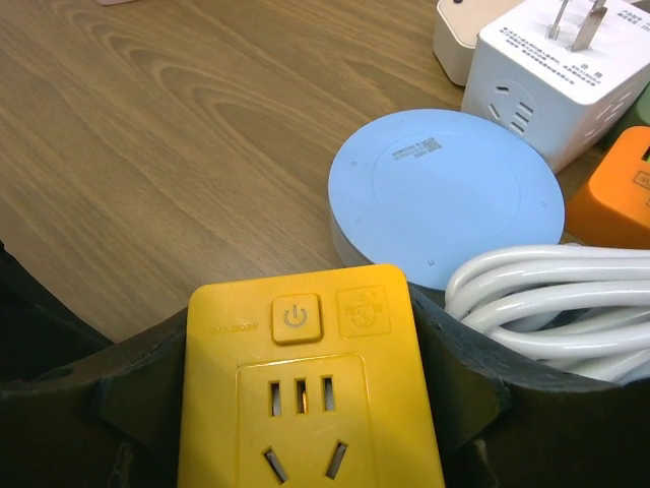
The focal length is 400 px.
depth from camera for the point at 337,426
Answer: Approximately 8.8 centimetres.
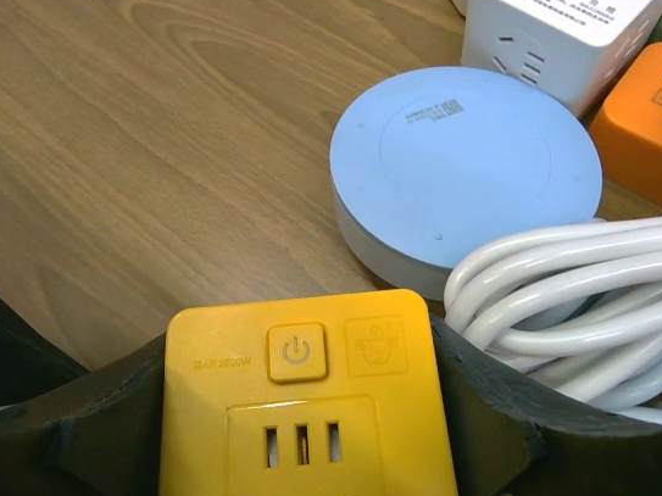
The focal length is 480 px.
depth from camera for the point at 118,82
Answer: Approximately 24.6 centimetres.
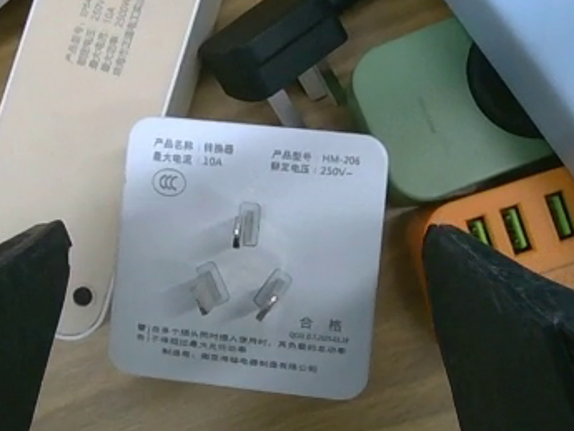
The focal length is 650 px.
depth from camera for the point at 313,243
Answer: Approximately 14.5 centimetres.
